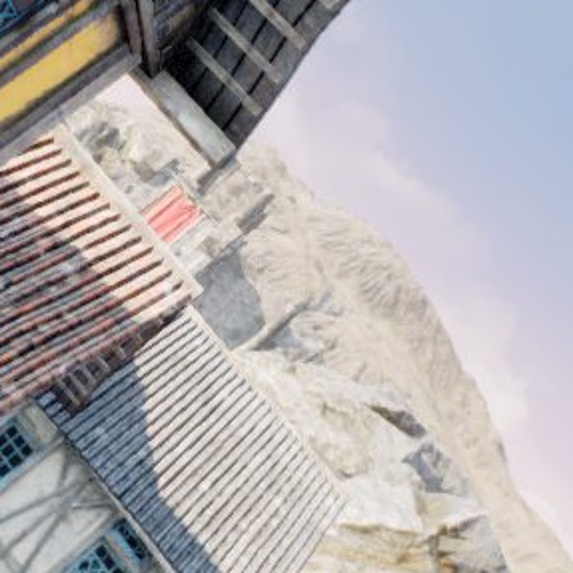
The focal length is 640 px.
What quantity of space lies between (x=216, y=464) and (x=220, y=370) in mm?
1944

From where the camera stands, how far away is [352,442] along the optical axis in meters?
40.9

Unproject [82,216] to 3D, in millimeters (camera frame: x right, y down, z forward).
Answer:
(-2754, -947, 8203)

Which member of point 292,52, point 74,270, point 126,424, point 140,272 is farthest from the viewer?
point 126,424

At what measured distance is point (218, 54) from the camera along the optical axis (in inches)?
225

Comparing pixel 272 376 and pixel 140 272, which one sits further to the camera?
pixel 272 376

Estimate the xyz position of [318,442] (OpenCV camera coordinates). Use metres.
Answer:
(1.63, 9.42, 40.73)

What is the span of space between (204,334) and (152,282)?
4963 millimetres

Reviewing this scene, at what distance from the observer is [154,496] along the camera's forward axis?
10572mm

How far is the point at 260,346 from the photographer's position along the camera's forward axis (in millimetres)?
47254

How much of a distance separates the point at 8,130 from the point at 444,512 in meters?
33.5

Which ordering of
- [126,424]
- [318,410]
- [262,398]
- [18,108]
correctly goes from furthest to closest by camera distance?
[318,410] > [262,398] > [126,424] > [18,108]

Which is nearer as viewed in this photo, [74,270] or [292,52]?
[292,52]

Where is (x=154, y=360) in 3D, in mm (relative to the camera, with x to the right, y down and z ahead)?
(-2581, 1376, 12074)

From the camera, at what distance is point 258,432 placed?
12561 mm

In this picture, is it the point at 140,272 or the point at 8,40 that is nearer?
the point at 8,40

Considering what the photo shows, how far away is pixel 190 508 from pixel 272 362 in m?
35.0

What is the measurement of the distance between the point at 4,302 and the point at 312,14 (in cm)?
455

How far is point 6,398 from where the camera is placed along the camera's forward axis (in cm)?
631

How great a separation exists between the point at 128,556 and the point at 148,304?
4.84 meters

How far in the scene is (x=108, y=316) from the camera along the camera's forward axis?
25.2ft

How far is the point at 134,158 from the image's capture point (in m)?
49.2

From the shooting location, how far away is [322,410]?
42946 millimetres
